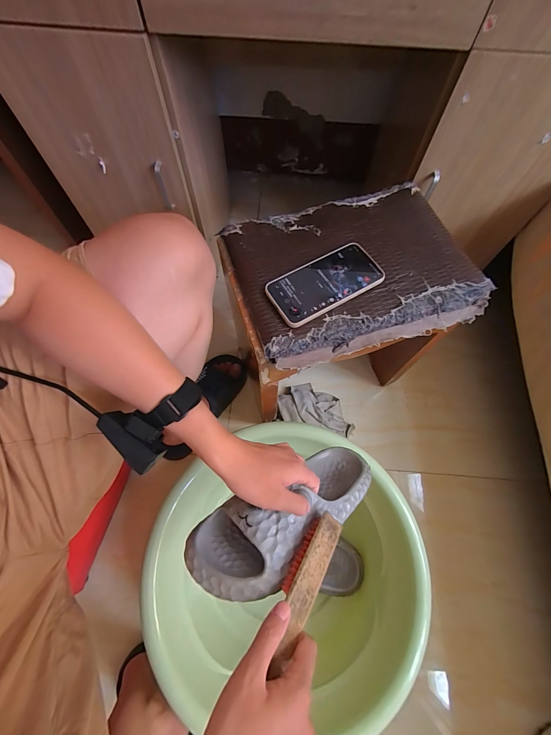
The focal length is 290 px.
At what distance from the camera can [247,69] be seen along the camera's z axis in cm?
88.8

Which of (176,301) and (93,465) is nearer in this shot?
(176,301)

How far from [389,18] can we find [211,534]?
28.97 inches

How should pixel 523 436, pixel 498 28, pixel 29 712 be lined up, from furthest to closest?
pixel 523 436 > pixel 498 28 > pixel 29 712

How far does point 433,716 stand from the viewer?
1.805 ft

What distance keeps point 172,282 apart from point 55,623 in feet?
1.329

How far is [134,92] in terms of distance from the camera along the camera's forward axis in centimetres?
52.5

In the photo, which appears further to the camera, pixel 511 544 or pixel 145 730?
pixel 511 544

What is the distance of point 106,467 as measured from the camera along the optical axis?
0.404 metres

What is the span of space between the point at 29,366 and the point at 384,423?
742 mm

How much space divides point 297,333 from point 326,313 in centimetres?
5.3

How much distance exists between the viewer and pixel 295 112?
3.399 feet

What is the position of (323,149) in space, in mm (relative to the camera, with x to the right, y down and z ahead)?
(188, -849, 1147)

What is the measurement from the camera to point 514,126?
20.28 inches

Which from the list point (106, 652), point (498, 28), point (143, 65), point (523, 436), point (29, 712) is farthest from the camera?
point (523, 436)

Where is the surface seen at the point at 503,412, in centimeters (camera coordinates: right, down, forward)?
(61.3, 12.1, 79.0)

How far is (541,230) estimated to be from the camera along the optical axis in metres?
0.645

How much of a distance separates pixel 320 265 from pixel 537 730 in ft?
3.053

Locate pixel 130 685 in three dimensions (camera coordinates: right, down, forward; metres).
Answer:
(-0.241, 0.530, 0.491)

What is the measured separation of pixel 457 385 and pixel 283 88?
107.5 cm

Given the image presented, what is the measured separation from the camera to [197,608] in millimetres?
506

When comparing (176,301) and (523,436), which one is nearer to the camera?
(176,301)

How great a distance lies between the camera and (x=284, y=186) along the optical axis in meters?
1.274
